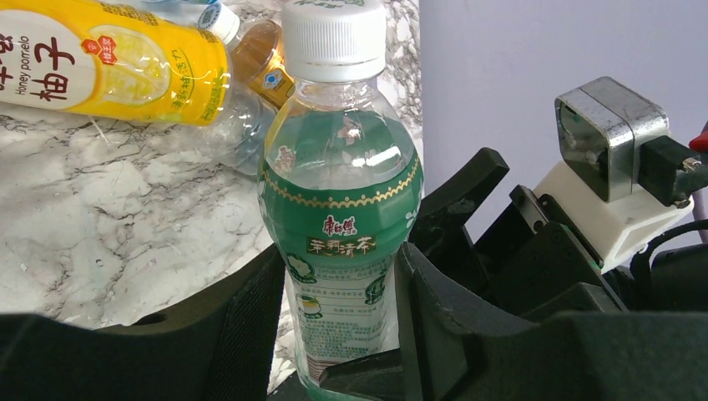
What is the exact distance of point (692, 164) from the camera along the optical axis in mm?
134

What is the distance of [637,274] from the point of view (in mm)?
195

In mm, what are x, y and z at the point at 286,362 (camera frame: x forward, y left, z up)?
(426, 83, -185)

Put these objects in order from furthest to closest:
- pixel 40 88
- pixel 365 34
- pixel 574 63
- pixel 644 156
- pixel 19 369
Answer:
pixel 574 63
pixel 40 88
pixel 644 156
pixel 365 34
pixel 19 369

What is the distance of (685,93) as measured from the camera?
1.760 ft

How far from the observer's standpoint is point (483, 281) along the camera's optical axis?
0.652 feet

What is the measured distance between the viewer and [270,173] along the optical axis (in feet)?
0.365

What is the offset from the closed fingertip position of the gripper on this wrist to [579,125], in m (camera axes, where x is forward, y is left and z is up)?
(0.007, -0.104, 0.053)

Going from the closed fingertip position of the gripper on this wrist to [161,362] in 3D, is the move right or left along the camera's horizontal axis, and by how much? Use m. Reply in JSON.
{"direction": "left", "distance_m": 0.020}

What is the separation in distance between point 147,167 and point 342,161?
23.1 cm

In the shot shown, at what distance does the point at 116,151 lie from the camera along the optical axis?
25.6 cm

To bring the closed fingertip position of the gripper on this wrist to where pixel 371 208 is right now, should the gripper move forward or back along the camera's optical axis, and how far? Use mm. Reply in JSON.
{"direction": "back", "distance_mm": 40}

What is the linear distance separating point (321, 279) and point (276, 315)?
0.019 meters

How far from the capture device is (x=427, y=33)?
71.1cm

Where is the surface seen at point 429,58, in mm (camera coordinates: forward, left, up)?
(719, -144, 291)

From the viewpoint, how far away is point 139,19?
20.6 cm

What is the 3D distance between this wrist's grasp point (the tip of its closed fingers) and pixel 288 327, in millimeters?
310

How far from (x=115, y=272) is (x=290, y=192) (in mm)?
225

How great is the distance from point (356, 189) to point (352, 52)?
3.7 centimetres

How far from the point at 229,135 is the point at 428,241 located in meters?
0.168

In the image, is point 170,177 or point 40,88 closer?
point 40,88

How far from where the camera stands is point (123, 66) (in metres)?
0.196

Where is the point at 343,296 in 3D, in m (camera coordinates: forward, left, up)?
(0.134, 0.005, -0.034)

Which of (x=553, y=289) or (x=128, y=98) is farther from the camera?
(x=128, y=98)

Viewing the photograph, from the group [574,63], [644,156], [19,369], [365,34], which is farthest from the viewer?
[574,63]

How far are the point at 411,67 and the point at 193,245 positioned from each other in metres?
0.503

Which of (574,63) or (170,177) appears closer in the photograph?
(170,177)
